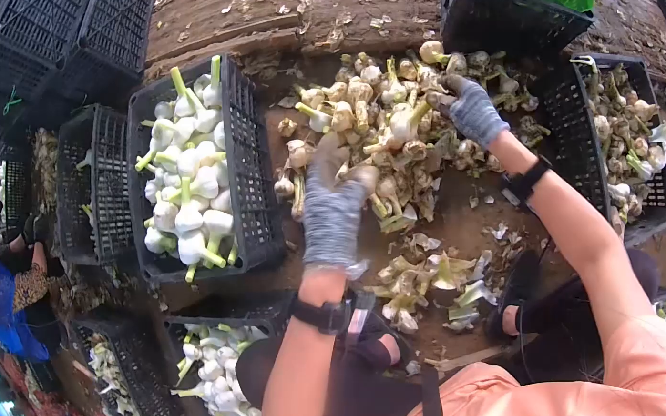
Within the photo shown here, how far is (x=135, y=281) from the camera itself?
89.4cm

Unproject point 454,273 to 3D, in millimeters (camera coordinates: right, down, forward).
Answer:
(288, 164, 652)

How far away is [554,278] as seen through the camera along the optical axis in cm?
60.0

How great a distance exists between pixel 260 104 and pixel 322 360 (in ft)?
2.160

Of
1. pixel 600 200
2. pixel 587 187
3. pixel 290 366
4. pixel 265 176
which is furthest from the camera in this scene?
pixel 265 176

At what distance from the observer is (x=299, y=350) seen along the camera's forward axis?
288 mm

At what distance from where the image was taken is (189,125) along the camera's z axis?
55.8 centimetres

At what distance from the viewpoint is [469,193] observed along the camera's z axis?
0.676 m

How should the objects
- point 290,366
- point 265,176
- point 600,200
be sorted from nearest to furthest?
point 290,366 < point 600,200 < point 265,176

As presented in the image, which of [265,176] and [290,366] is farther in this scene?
[265,176]

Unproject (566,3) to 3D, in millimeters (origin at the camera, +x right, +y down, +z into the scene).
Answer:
(428, -392, 319)

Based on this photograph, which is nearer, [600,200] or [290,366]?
[290,366]

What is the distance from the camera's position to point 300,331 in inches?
11.51

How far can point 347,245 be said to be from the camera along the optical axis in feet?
0.955

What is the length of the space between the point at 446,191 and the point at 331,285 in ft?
1.617

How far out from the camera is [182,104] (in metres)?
0.567

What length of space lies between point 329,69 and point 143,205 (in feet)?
2.032

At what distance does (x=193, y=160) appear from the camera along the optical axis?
1.731ft

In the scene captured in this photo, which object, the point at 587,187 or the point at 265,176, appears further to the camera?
the point at 265,176

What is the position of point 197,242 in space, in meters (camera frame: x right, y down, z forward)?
(-0.267, 0.069, 0.528)

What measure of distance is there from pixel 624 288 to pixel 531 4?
52.4 centimetres

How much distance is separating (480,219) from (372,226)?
27.5 centimetres

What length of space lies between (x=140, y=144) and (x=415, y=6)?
0.773 m
